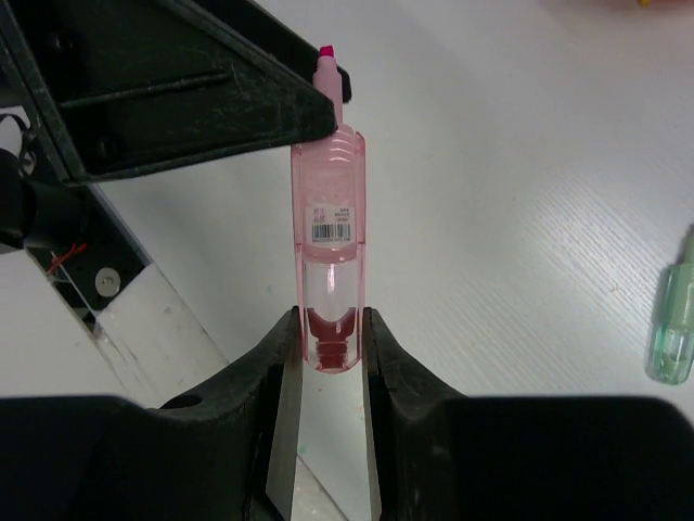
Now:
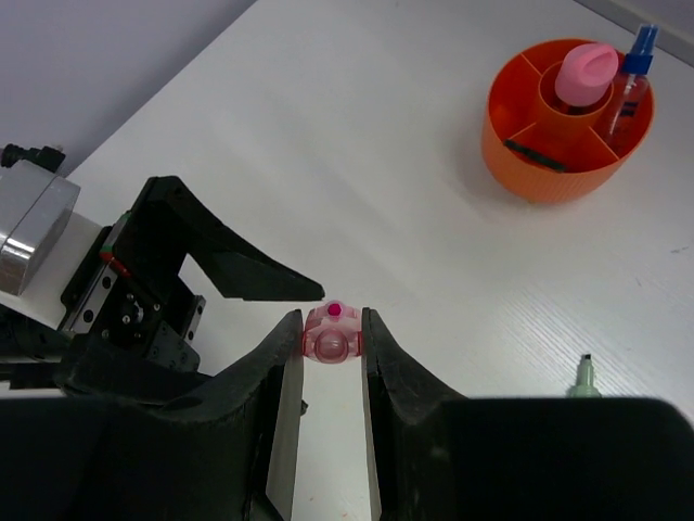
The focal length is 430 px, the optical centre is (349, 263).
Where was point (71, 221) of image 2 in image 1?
moved
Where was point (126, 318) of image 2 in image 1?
moved
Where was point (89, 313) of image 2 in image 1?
moved
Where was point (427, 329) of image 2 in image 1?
[476, 188]
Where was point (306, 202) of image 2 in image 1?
[318, 17]
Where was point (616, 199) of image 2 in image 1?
out of view
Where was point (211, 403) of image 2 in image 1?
on the gripper
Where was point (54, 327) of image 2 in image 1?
moved
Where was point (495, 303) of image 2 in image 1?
[573, 153]
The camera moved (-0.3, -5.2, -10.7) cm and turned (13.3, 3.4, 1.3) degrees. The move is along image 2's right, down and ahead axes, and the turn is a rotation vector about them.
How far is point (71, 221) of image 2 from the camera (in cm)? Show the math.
In image 1: it moved, so can't triangulate
Depth ≈ 20.5 cm
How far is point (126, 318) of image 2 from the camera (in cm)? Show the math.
In image 1: it moved, so can't triangulate
Depth ≈ 22.6 cm
